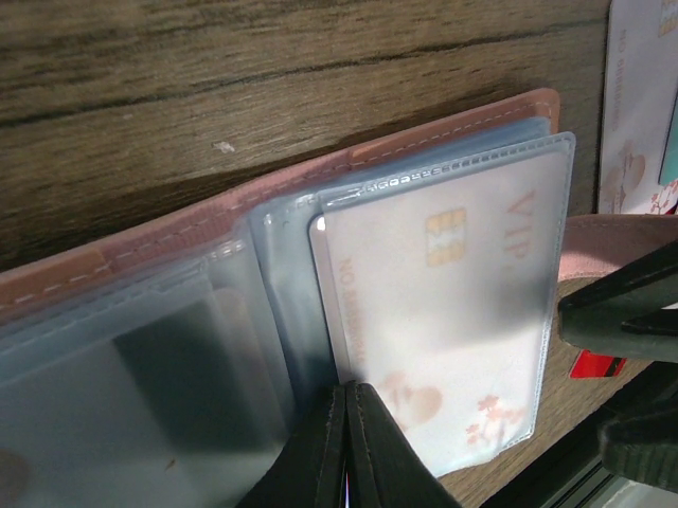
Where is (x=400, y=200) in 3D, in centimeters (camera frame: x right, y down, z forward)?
(1.0, -1.0, 7.5)

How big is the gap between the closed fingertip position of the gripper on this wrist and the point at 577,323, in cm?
6.2

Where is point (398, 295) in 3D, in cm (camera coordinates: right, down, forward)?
(1.1, 0.8, 8.4)

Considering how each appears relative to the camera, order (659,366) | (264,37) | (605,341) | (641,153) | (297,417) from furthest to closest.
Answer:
1. (659,366)
2. (641,153)
3. (605,341)
4. (297,417)
5. (264,37)

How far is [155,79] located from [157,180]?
0.014 metres

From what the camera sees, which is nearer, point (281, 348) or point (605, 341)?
point (281, 348)

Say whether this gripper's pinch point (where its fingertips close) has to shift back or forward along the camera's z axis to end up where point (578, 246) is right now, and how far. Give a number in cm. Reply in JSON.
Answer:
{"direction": "forward", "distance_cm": 1.9}

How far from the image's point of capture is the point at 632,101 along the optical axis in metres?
0.119

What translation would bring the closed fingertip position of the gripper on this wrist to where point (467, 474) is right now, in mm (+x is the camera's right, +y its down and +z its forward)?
(47, 48, 62)

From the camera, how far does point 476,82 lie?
8.6 centimetres

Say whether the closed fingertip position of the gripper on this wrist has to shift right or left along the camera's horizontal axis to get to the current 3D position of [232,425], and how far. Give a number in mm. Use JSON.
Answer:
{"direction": "left", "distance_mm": 20}

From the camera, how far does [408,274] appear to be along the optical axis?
8.2cm

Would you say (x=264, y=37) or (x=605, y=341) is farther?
(x=605, y=341)

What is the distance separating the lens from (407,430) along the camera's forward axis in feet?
0.341

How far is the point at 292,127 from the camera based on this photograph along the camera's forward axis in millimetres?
69

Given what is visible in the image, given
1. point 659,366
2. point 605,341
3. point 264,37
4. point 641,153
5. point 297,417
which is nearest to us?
point 264,37

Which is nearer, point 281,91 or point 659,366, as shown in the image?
point 281,91

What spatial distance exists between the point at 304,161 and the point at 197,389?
0.042 meters

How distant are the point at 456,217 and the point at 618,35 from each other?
0.239ft

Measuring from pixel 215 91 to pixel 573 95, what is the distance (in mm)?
91

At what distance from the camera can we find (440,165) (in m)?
0.077

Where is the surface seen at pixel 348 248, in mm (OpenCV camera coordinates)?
(1, -2, 75)

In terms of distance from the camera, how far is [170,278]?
0.191 ft

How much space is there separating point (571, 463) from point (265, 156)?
244 mm

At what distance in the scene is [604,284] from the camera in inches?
3.82

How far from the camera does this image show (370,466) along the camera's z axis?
0.191 feet

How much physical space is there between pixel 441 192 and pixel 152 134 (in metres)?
0.049
